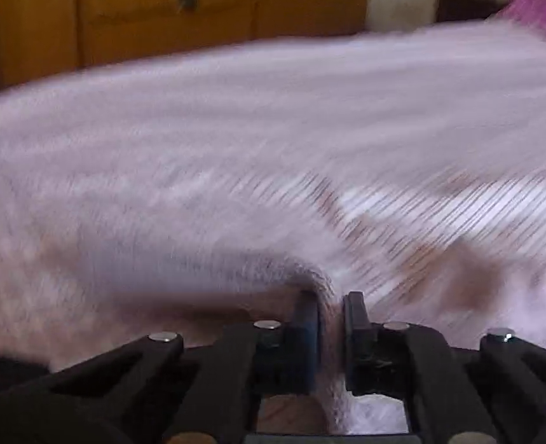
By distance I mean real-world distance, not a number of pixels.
The straight-line distance between the spot at column 173, row 103 and the spot at column 278, row 102 is 12 cm.
Measured from the camera, the spot at column 278, row 102 is 53 cm away.
Measured from the camera, the closer of the spot at column 173, row 103 and the spot at column 95, row 13 is the spot at column 173, row 103.
From the camera's viewpoint, the farther of the spot at column 82, row 16 and the spot at column 475, row 270 is the spot at column 82, row 16.
The distance between the lens and the spot at column 51, row 253 is 29 cm.
